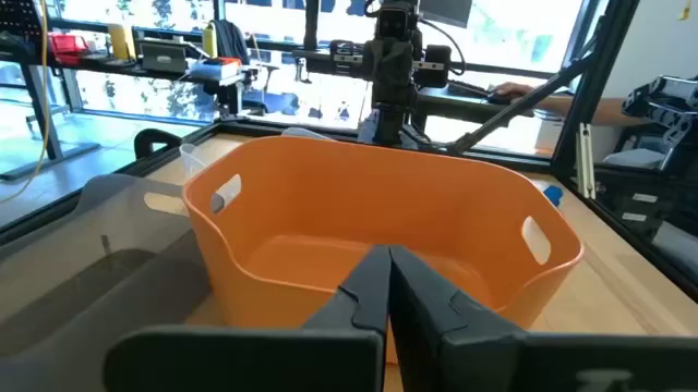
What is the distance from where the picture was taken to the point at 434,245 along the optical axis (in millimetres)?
383

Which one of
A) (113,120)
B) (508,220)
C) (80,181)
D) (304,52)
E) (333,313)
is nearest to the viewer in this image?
(333,313)

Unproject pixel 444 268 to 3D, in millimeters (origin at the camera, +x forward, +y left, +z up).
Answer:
(374, -98, -74)

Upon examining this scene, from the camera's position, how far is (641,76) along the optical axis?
2921 millimetres

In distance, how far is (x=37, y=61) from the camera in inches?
75.75

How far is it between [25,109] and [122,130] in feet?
3.007

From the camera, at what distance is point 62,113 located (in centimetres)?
354.7

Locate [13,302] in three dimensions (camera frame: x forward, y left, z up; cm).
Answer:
(28.8, 27.9, -8.5)

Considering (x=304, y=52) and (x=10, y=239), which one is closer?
(x=10, y=239)

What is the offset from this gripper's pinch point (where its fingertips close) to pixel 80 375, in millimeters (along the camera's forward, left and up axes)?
(93, 168, -84)

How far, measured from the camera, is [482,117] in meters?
1.089

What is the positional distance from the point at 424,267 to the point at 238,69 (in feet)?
7.938

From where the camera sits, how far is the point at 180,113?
3.442m

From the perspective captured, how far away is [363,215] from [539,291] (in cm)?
20.0

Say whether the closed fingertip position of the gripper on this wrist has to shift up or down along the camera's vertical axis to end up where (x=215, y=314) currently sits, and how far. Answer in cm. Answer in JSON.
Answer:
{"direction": "down", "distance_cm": 8.3}

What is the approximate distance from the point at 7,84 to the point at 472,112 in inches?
153.15

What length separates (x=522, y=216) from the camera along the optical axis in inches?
12.78

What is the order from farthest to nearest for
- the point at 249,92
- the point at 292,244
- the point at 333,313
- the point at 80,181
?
the point at 249,92, the point at 80,181, the point at 292,244, the point at 333,313

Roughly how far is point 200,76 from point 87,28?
2289mm

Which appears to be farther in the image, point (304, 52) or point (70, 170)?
point (70, 170)

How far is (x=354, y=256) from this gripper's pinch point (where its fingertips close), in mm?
284

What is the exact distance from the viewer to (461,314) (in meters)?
0.063

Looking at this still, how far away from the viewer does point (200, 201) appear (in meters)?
0.256

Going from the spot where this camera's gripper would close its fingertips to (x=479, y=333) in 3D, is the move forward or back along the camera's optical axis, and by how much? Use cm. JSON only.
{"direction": "back", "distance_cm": 5.3}

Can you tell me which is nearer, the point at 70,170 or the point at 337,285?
the point at 337,285

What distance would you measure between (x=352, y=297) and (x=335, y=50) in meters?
1.221

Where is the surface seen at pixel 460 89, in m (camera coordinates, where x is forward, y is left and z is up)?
(1.227, -0.379, 0.380)
